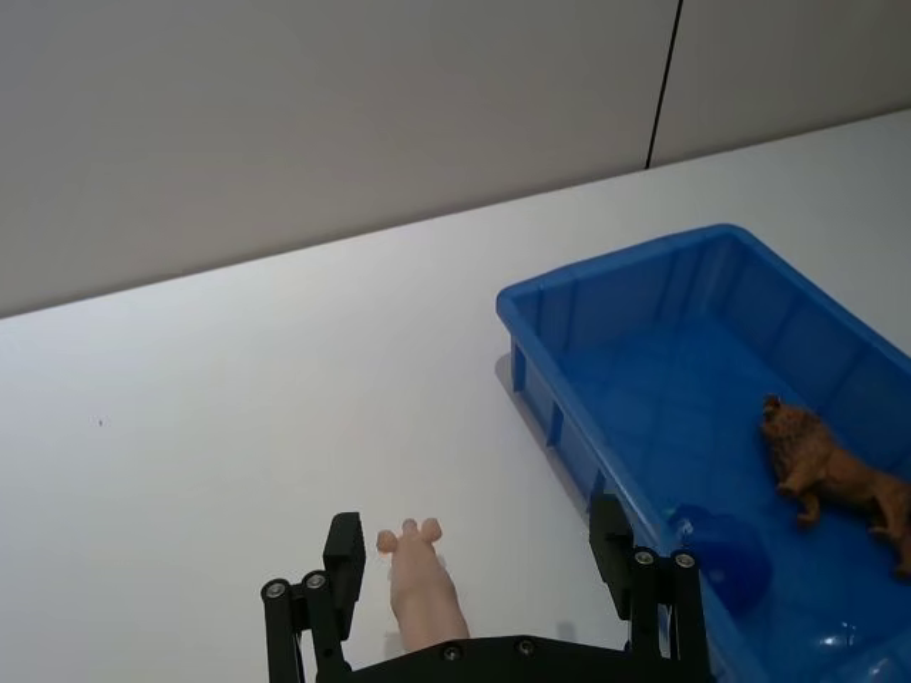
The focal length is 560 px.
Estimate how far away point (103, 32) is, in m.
0.340
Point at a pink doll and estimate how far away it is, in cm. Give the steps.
Position in the image: (426, 595)
Opposite edges: (390, 591), (448, 575)
Size in pixels = √((448 − 390)² + (591 − 575)²) = 60 px
Real size ≈ 2.5 cm
Distance = focal length × real size / size in pixels = 560 × 2.5 / 60 = 23.3 cm
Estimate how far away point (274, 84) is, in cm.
39.4
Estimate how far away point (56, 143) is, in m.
0.369
